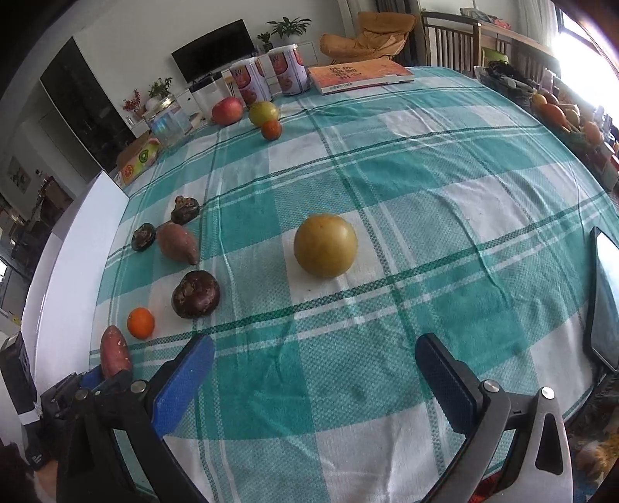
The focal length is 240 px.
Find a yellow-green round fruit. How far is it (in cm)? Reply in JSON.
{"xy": [326, 244], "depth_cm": 16.4}
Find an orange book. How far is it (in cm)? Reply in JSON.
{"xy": [359, 73], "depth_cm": 37.3}
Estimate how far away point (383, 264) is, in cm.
18.7
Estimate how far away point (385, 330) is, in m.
0.16
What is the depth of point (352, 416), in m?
0.14
